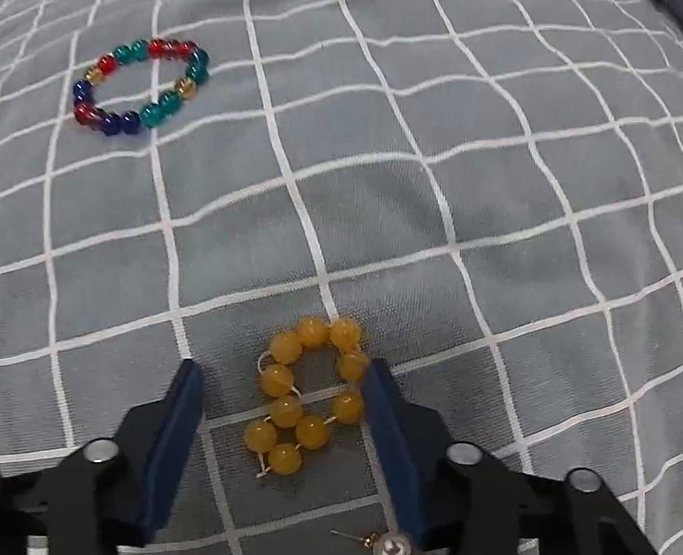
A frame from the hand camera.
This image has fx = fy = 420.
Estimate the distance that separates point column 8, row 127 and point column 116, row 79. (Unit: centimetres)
About 6.3 cm
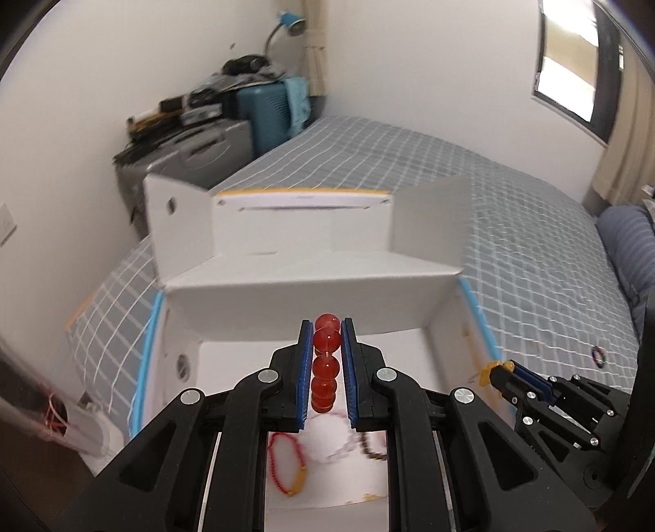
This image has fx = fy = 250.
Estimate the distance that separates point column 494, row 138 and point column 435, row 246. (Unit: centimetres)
About 97.4 cm
